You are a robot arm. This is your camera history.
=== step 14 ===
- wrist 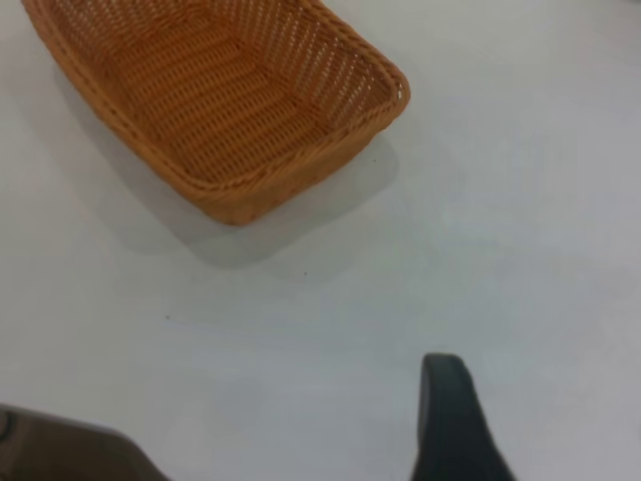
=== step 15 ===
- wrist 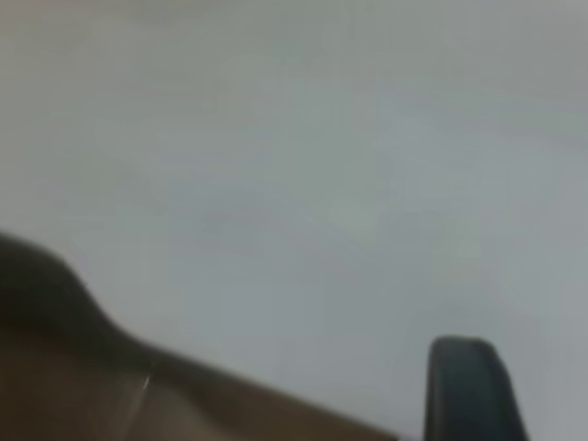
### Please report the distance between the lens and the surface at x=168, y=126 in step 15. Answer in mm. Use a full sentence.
The distance from the camera to the surface at x=168, y=126 in step 15 is 467 millimetres.

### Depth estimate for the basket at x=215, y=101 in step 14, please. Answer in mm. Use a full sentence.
Along the camera's viewing axis, the basket at x=215, y=101 in step 14 is 551 millimetres out.

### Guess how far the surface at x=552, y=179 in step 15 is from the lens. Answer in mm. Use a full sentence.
The camera sees the surface at x=552, y=179 in step 15 at a depth of 470 millimetres.

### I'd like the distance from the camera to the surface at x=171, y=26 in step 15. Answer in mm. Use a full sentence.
The surface at x=171, y=26 in step 15 has a depth from the camera of 478 millimetres.

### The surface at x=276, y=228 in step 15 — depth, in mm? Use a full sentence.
The depth of the surface at x=276, y=228 in step 15 is 458 millimetres.

